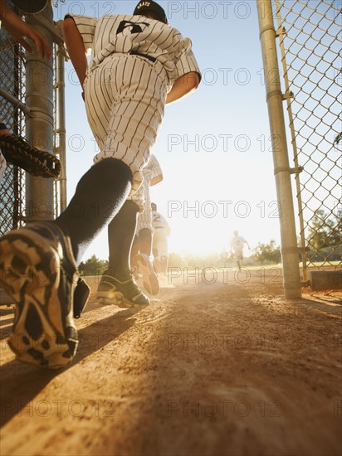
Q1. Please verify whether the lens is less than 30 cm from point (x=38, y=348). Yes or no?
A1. no

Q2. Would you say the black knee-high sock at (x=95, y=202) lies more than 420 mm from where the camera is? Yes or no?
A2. yes

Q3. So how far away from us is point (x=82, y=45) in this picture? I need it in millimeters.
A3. roughly 1388 mm

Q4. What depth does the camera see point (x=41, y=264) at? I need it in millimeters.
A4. roughly 683 mm

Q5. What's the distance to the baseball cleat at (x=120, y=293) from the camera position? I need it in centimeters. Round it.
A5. roughly 122 cm

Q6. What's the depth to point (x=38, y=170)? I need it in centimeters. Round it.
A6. roughly 124 cm

